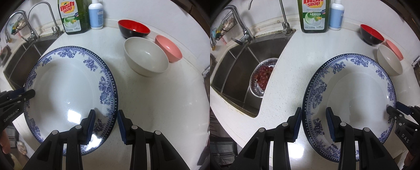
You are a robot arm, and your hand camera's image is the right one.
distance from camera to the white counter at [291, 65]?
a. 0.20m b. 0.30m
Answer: a
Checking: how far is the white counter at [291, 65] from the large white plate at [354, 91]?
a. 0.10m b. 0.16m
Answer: b
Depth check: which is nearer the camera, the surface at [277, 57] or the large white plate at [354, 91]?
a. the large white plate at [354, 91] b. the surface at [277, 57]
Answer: a
